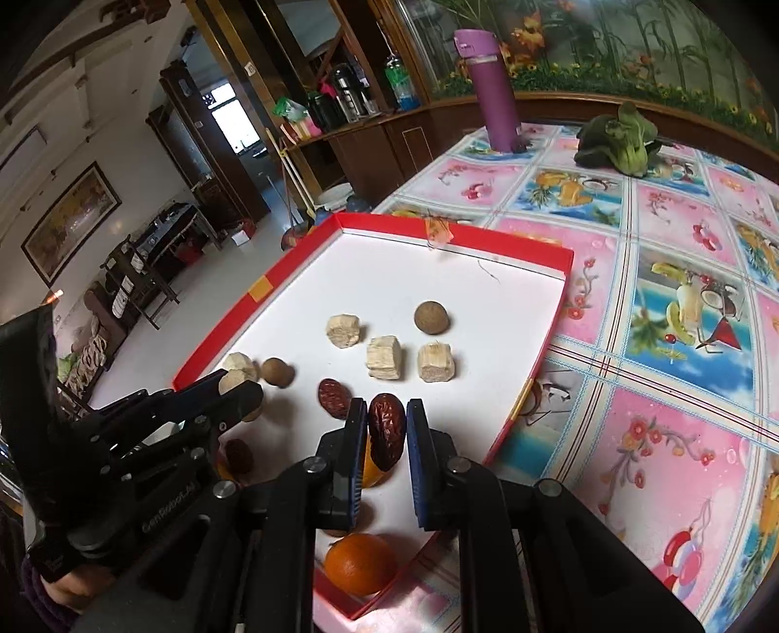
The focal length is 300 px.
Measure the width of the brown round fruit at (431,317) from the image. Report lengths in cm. Around 2 centimetres.
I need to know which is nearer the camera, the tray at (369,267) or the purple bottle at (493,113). The tray.
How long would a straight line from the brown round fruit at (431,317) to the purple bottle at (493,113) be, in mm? Around 379 millimetres.
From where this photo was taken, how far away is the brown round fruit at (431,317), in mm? Around 187 millimetres.
